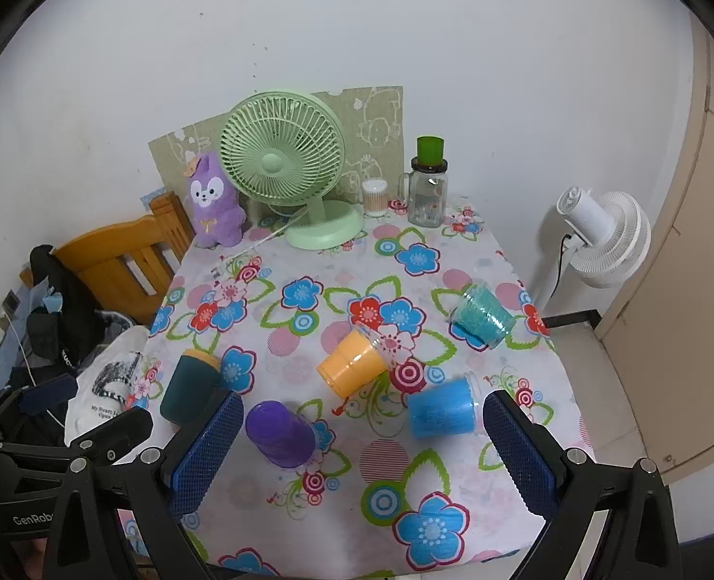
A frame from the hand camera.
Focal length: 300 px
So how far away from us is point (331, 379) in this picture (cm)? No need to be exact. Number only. 34
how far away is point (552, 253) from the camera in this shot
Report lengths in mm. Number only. 880
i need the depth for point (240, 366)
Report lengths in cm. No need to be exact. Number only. 42
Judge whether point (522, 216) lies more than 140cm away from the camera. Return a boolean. False
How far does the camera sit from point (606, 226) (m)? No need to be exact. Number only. 0.55
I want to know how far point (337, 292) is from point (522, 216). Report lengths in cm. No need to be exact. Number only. 63
